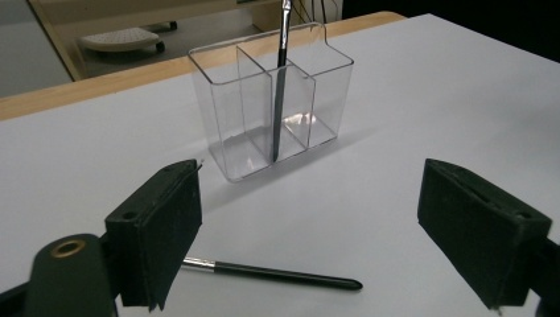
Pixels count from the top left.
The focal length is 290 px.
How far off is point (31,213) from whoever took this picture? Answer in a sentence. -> The distance from the camera to point (31,213) is 23.3 centimetres.
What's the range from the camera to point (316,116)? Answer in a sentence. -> Along the camera's viewing axis, point (316,116) is 26.1 centimetres out.
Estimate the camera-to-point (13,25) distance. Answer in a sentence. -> The z-distance from the camera to point (13,25) is 101.2 centimetres.
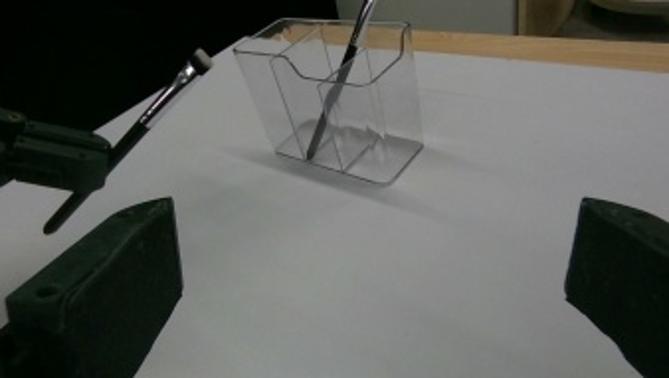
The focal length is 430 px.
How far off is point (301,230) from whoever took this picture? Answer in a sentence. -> The distance from the camera to point (301,230) is 30.9 centimetres.
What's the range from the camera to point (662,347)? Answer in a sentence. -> Along the camera's viewing axis, point (662,347) is 7.3 centimetres out.
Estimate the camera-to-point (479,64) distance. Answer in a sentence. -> The z-distance from the camera to point (479,64) is 42.8 centimetres.
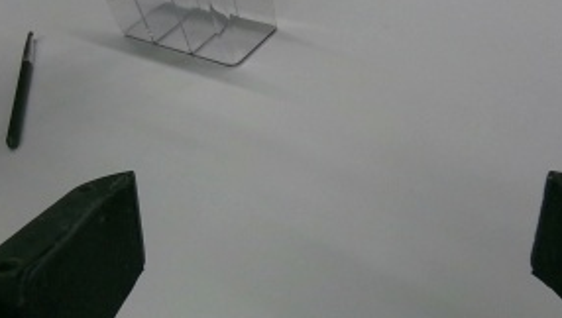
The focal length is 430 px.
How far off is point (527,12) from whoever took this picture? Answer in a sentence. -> The distance from the camera to point (527,12) is 30.4 centimetres.
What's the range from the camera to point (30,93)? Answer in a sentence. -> Along the camera's viewing axis, point (30,93) is 33.0 centimetres out.
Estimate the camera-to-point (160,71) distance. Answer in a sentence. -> The z-distance from the camera to point (160,71) is 32.3 centimetres.
